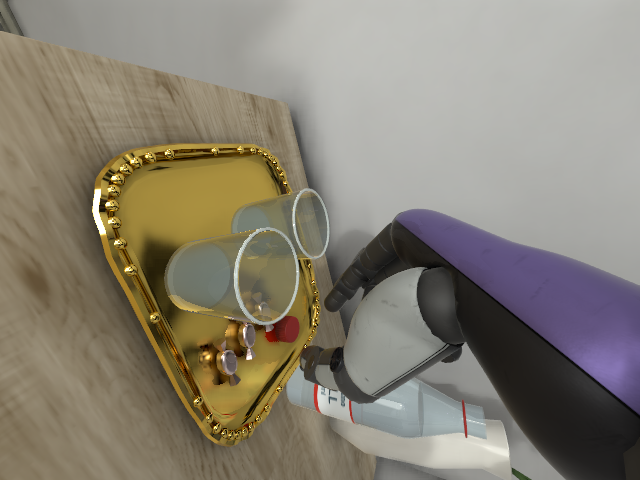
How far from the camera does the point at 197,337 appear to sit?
204 mm

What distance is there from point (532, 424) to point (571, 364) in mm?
25

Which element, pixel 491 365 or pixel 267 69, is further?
pixel 267 69

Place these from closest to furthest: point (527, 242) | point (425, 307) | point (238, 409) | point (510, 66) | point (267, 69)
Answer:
point (425, 307) → point (238, 409) → point (510, 66) → point (527, 242) → point (267, 69)

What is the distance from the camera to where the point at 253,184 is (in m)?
0.281

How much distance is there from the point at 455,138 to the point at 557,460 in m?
0.331

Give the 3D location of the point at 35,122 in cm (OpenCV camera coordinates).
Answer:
(-16.2, -6.7, 13.3)

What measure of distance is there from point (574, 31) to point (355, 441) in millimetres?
585

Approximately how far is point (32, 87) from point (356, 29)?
1.113ft

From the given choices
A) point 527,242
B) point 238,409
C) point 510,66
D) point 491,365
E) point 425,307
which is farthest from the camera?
point 527,242

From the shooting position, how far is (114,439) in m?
0.153

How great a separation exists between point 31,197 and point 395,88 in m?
0.371

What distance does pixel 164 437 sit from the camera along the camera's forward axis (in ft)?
0.585

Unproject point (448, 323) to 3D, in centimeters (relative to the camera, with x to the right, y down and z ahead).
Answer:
(6.0, 3.9, 10.9)

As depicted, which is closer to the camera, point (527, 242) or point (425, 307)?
point (425, 307)

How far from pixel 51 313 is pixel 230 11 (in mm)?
471

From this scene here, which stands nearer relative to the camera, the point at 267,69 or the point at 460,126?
the point at 460,126

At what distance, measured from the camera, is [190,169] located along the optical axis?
21.1cm

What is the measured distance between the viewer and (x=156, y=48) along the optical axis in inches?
17.95

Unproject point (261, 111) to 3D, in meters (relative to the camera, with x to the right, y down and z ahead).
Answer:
(-0.077, -0.170, 0.309)

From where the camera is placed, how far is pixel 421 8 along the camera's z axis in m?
0.279

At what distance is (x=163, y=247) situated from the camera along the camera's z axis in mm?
186

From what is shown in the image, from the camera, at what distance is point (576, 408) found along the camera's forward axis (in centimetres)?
6.2
